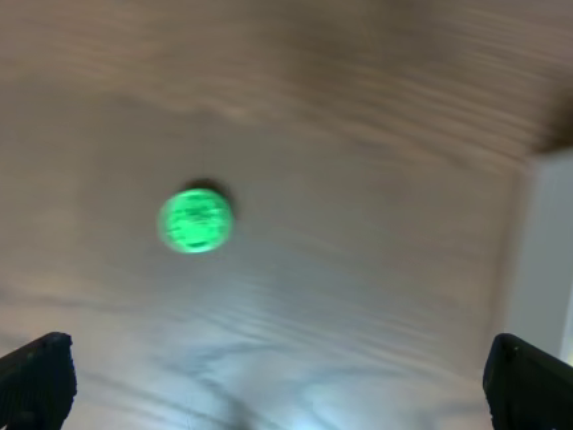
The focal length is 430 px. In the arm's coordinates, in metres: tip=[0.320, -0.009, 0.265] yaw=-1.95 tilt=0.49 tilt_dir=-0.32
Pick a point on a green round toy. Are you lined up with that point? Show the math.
Green round toy: at (195, 216)
Going straight down, the gripper lands at: (281, 255)
Error right in the picture ≈ -0.070 m
Error up in the picture ≈ 0.032 m
Picture right, in the arm's axes = (cos(yaw), sin(yaw)) = (cos(-1.95), sin(-1.95)) = (-0.370, -0.929)
Picture up, in the arm's axes = (-sin(yaw), cos(yaw)) = (0.929, -0.370)
Move = error right × picture right + error up × picture up = -0.070 × (-0.370, -0.929) + 0.032 × (0.929, -0.370) = (0.056, 0.053) m
Goal = tip + move = (0.320, -0.009) + (0.056, 0.053) = (0.376, 0.044) m
Distance to move = √(0.056² + 0.053²) = 0.077 m
Lined up (within 0.02 m)? 0.077 ≥ 0.02, so no
